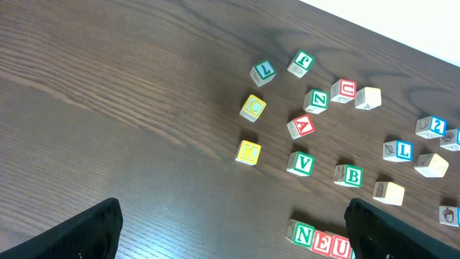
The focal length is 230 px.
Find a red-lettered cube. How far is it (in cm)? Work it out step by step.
Position in the image: (321, 247)
Edge pixels: (313, 240), (331, 246)
Span in the image = √((331 - 313)² + (246 - 240)²) = 19 px
Actual span ≈ 2.8 cm
Depth = focal length · actual span / span in the image = 230 · 2.8 / 19 = 33.9 cm
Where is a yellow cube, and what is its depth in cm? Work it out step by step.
Position in the image: (248, 152)
Edge pixels: (238, 149), (258, 155)
Span in the image = √((258 - 238)² + (155 - 149)²) = 21 px
Actual span ≈ 3.2 cm
Depth = focal length · actual span / span in the image = 230 · 3.2 / 21 = 35.0 cm
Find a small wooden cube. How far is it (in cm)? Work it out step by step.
Position in the image: (389, 191)
Edge pixels: (386, 204), (390, 182)
Span in the image = √((390 - 386)² + (204 - 182)²) = 22 px
Actual span ≈ 3.6 cm
Depth = focal length · actual span / span in the image = 230 · 3.6 / 22 = 37.6 cm
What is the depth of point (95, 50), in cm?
38.7
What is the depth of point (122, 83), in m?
0.38
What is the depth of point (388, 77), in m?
0.45
